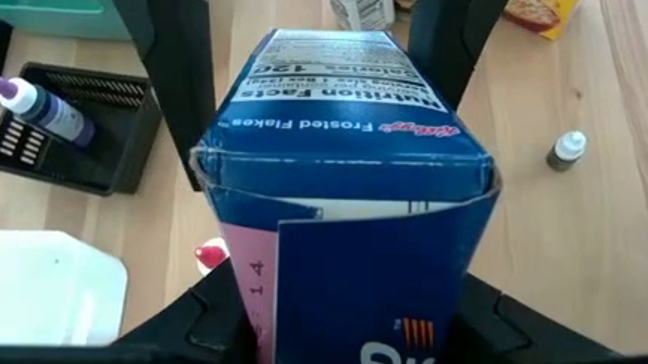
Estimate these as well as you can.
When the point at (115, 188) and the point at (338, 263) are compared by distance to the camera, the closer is the point at (338, 263).
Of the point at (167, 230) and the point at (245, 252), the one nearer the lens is the point at (245, 252).
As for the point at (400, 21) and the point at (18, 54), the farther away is the point at (18, 54).
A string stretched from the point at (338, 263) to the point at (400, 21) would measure 0.418 metres.
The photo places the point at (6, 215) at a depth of 0.470 metres.
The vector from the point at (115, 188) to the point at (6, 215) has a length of 0.165 metres.
